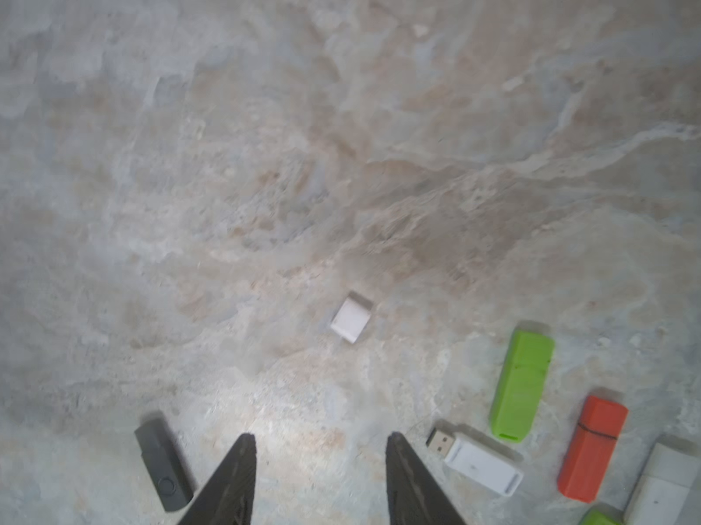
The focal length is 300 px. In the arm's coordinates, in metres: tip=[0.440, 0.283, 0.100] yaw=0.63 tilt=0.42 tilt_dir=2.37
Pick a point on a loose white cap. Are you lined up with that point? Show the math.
Loose white cap: pixel (351, 321)
Going straight down, the gripper lands at: (332, 361)
Error right in the picture ≈ 0.011 m
Error up in the picture ≈ 0.023 m
Picture right, in the arm's axes = (cos(yaw), sin(yaw)) = (cos(0.63), sin(0.63)) = (0.808, 0.589)
Picture up, in the arm's axes = (-sin(yaw), cos(yaw)) = (-0.589, 0.808)
Move = error right * picture right + error up * picture up = 0.011 * (0.808, 0.589) + 0.023 * (-0.589, 0.808) = (-0.005, 0.025) m
Goal = tip + move = (0.440, 0.283) + (-0.005, 0.025) = (0.435, 0.308) m
Length of the move = sqrt((-0.005)^2 + 0.025^2) = 0.025 m
Lined up (within 0.02 m)? 0.025 >= 0.02, so no
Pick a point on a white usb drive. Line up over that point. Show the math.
White usb drive: pixel (476, 463)
Going straight down, the gripper lands at: (332, 361)
Error right in the picture ≈ 0.086 m
Error up in the picture ≈ -0.054 m
Picture right, in the arm's axes = (cos(yaw), sin(yaw)) = (cos(0.63), sin(0.63)) = (0.808, 0.589)
Picture up, in the arm's axes = (-sin(yaw), cos(yaw)) = (-0.589, 0.808)
Move = error right * picture right + error up * picture up = 0.086 * (0.808, 0.589) + (-0.054) * (-0.589, 0.808) = (0.101, 0.007) m
Goal = tip + move = (0.440, 0.283) + (0.101, 0.007) = (0.541, 0.290) m
Length of the move = sqrt(0.101^2 + 0.007^2) = 0.101 m
Already lined up (within 0.02 m)? 0.101 >= 0.02, so no
